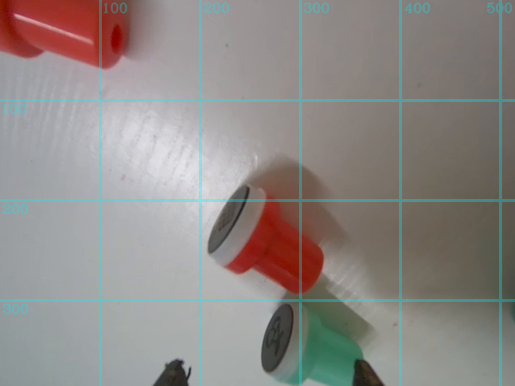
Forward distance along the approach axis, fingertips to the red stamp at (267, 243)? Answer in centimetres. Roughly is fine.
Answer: 2 cm.
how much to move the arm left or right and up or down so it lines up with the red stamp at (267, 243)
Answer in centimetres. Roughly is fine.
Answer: About 0 cm left and 4 cm up.
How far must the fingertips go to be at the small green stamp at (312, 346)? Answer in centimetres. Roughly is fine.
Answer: 2 cm from the fingertips.
